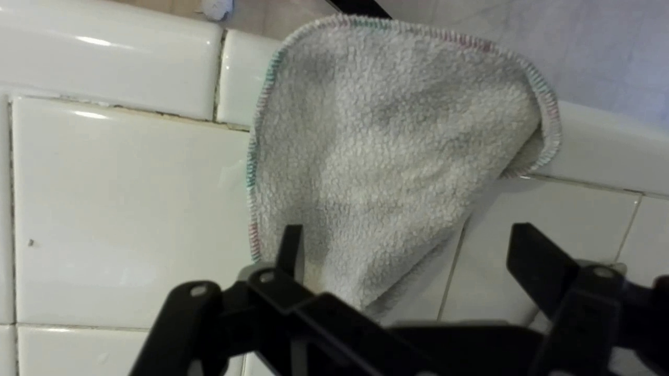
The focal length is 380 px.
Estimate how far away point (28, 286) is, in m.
0.182
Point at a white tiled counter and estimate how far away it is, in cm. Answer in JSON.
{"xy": [125, 220], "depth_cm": 18.2}
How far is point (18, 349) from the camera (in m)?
0.190
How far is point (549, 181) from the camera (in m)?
0.219
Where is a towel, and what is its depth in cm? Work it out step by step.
Pixel: (396, 140)
Edge pixels: (258, 100), (476, 200)
Size in pixels = sqrt((476 - 258)^2 + (200 - 100)^2) = 240 px
True size: about 11.2 cm
Distance = focal length * true size / size in pixels = 380 * 11.2 / 240 = 17.7 cm
